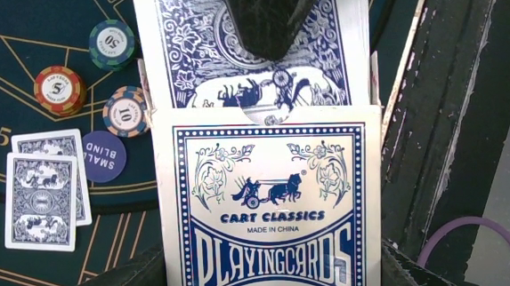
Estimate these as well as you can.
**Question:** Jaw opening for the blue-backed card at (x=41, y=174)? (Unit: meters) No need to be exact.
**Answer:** 0.06 m.

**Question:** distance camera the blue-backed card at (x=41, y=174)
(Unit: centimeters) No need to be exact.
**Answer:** 35 cm.

